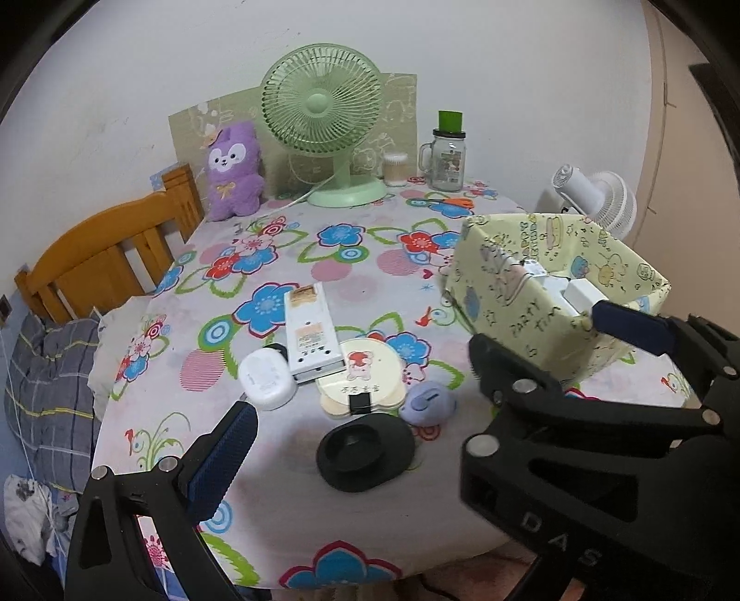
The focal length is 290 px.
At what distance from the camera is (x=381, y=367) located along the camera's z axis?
0.23 meters

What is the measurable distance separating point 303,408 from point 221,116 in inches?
25.77

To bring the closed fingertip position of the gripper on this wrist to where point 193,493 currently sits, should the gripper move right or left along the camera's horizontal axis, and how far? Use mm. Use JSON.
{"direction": "left", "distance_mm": 53}

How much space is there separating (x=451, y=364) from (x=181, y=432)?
25.2 cm

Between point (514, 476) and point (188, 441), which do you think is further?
point (188, 441)

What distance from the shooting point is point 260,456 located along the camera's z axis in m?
0.19

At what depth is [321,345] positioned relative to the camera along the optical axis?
229 mm

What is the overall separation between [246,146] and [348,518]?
64.1cm

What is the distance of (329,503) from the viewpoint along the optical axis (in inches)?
6.46

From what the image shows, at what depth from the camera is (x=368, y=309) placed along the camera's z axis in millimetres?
301

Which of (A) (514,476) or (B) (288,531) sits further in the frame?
(B) (288,531)

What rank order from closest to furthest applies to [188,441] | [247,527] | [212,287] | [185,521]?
[185,521] → [247,527] → [188,441] → [212,287]

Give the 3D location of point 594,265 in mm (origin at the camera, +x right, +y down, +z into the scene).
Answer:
(270, -71, 265)

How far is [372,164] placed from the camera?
0.62 meters

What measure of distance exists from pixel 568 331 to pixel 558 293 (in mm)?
189

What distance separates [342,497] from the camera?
0.549ft

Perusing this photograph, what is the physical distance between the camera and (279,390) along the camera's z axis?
213 mm

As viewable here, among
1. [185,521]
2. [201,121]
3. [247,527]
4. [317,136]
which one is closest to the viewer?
[185,521]

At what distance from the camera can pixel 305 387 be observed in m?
0.23

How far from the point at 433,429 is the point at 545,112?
0.92m

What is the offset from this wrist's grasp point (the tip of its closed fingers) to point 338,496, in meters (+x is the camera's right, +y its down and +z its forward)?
(-0.023, 0.084, 0.037)

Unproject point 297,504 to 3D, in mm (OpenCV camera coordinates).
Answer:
(-52, 125, 163)

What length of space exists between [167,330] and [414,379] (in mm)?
306

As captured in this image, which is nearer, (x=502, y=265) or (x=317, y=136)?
(x=502, y=265)

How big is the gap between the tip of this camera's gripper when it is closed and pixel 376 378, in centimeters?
9.8

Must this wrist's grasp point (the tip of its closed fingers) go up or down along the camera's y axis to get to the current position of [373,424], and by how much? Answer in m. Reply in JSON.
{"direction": "down", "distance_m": 0.038}

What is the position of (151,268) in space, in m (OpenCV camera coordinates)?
(-0.629, -0.157, 0.616)
